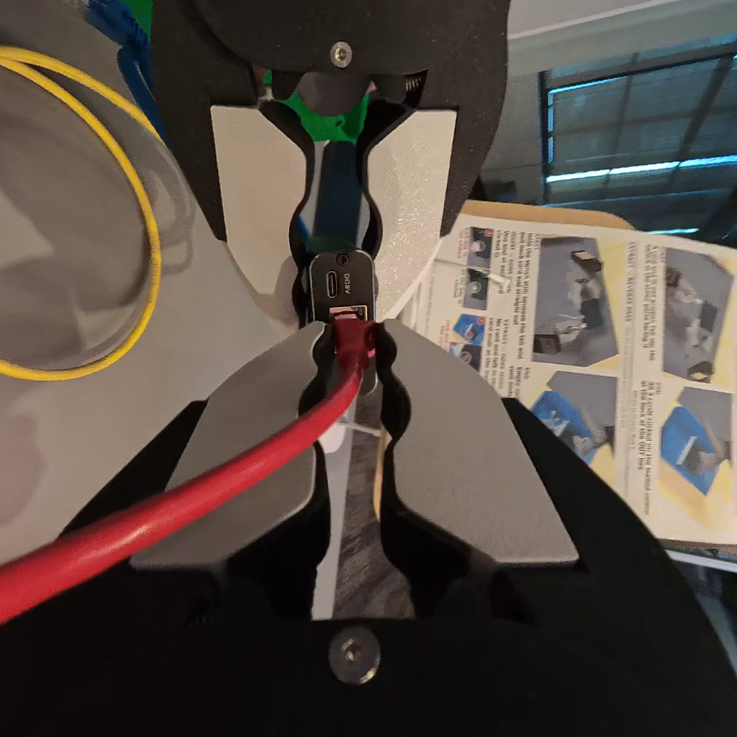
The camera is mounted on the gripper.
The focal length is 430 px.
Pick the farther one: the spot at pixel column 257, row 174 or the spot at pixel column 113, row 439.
spot at pixel column 113, row 439
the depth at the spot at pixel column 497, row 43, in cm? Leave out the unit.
11.4
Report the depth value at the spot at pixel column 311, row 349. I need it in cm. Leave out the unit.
11.2
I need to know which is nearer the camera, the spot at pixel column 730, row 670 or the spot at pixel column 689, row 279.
spot at pixel column 730, row 670
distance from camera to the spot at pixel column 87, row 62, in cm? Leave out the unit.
25.5
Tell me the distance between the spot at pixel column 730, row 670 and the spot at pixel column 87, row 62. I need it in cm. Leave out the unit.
37.0
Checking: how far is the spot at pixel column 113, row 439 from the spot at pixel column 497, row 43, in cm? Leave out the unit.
30.7
